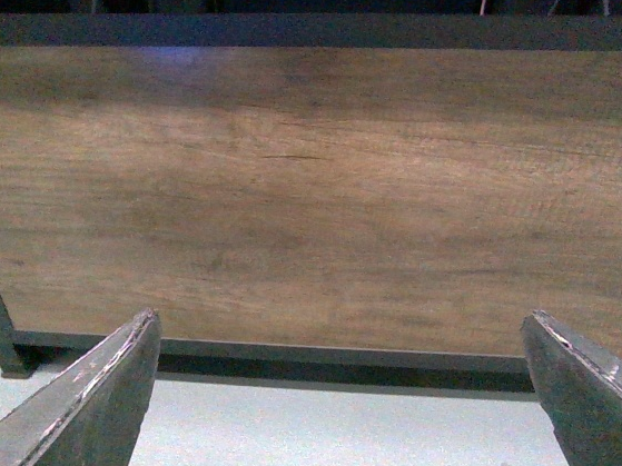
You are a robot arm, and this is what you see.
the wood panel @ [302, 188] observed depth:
50 centimetres.
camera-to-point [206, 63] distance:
43 centimetres.
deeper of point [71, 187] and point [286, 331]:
Point [286, 331].
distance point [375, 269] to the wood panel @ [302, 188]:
14 centimetres.
